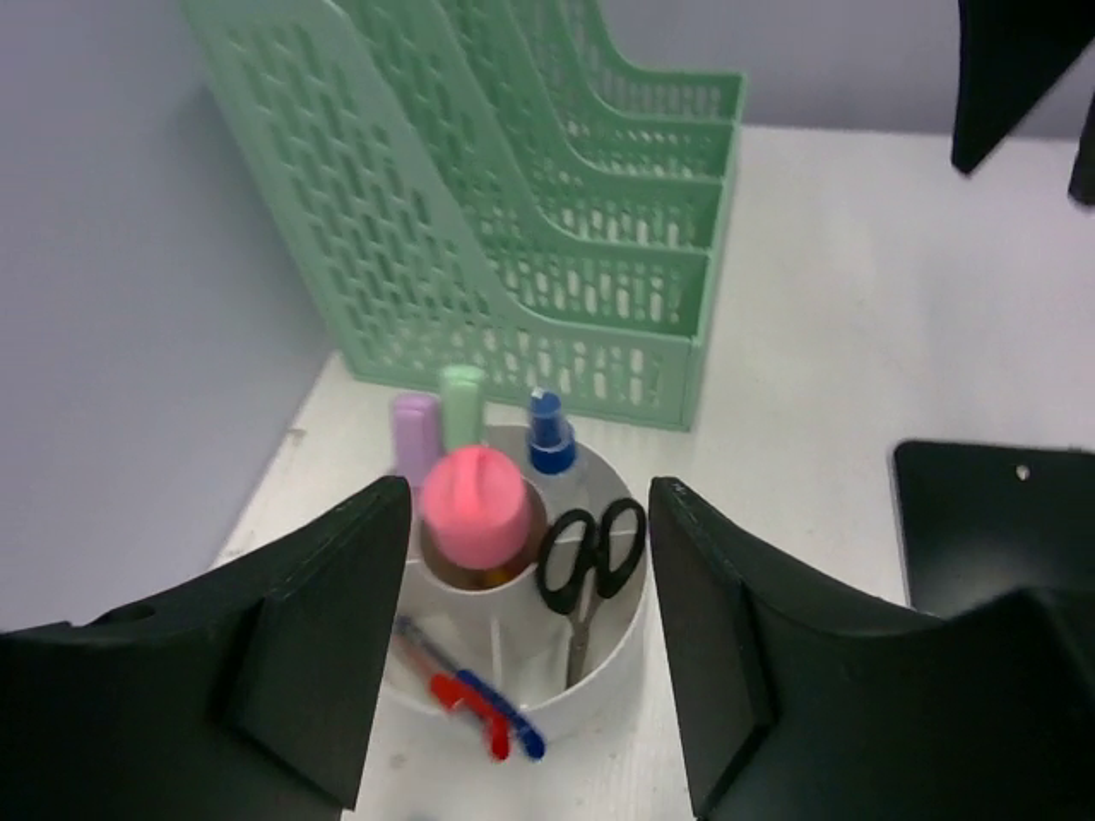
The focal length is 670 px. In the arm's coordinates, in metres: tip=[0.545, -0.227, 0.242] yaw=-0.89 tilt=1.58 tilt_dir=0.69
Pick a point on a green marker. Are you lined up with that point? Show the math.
Green marker: pixel (462, 380)
Where the gripper would land if lowered straight down: (602, 758)
Gap right in the picture ≈ -0.052 m
Gap up in the picture ≈ 0.140 m
Picture right, in the arm's axes = (cos(yaw), sin(yaw)) = (cos(-0.89), sin(-0.89)) = (0.629, -0.777)
Picture up, in the arm's axes = (-sin(yaw), cos(yaw)) = (0.777, 0.629)
Move = gap right × picture right + gap up × picture up = -0.052 × (0.629, -0.777) + 0.140 × (0.777, 0.629) = (0.076, 0.128) m
New position = tip + move = (0.545, -0.227) + (0.076, 0.128) = (0.621, -0.099) m
Length of the move = √(0.076² + 0.128²) = 0.149 m
Lined up (within 0.02 m)? 0.149 ≥ 0.02, so no
